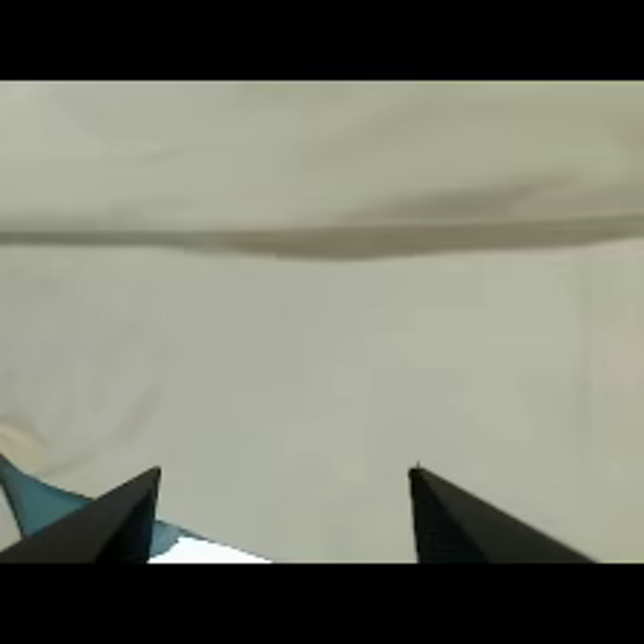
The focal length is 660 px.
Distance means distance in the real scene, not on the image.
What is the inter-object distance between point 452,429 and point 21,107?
11.11 inches

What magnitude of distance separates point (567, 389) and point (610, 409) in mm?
15

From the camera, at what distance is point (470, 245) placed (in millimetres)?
242

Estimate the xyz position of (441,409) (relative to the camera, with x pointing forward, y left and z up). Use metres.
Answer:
(0.264, -0.065, -0.020)

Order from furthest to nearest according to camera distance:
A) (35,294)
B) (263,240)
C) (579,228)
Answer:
(35,294) → (263,240) → (579,228)

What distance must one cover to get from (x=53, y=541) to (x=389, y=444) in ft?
0.556

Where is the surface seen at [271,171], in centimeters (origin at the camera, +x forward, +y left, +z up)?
(28.2, 0.3, 8.0)

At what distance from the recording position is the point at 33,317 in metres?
0.402

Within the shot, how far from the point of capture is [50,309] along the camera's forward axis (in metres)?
0.390

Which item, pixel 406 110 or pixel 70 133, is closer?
pixel 406 110

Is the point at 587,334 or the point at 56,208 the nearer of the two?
the point at 587,334

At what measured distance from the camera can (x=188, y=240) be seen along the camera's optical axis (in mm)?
317

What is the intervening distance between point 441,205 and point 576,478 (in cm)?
11.2

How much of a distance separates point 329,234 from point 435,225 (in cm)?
4.6

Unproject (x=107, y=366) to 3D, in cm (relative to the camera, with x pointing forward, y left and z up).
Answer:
(37.3, 9.7, -0.4)

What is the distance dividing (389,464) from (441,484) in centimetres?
10.4

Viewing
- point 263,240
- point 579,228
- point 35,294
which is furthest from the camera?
point 35,294

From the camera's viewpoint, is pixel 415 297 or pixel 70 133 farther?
pixel 70 133

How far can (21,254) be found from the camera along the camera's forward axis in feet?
1.290

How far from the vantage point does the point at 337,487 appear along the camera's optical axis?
302 mm

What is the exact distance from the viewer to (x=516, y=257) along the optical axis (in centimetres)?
23.4

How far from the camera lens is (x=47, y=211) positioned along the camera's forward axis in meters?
0.370

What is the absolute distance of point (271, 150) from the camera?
27.9 centimetres
